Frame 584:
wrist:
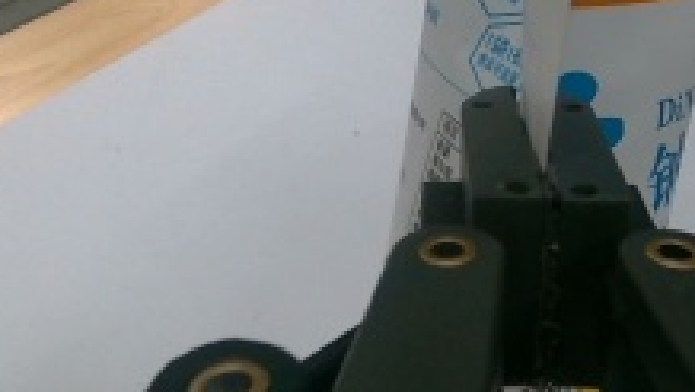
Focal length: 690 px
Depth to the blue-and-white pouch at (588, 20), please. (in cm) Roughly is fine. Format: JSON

{"estimate_cm": 12}

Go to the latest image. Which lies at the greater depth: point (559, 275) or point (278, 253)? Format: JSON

{"estimate": "point (278, 253)"}

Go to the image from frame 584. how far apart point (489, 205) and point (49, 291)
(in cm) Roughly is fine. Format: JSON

{"estimate_cm": 22}

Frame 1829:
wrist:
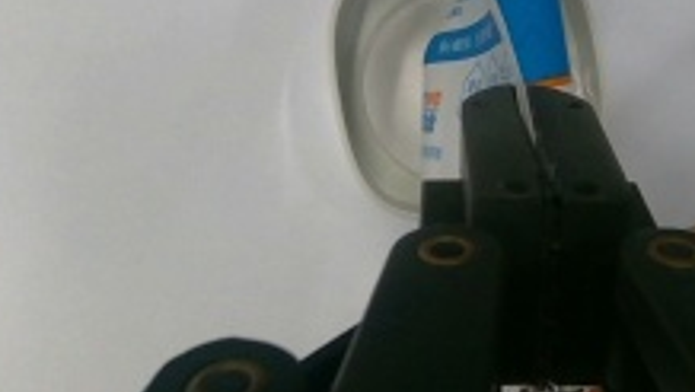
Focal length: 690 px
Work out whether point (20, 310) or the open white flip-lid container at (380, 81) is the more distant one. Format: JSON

{"estimate": "point (20, 310)"}

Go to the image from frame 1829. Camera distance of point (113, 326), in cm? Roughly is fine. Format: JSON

{"estimate_cm": 31}

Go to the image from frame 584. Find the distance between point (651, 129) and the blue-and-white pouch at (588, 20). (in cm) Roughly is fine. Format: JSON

{"estimate_cm": 3}

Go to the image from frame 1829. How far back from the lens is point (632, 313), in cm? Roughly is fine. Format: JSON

{"estimate_cm": 7}

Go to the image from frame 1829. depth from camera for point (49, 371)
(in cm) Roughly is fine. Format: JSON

{"estimate_cm": 31}

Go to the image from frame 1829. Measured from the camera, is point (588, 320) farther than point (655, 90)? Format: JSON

{"estimate": false}

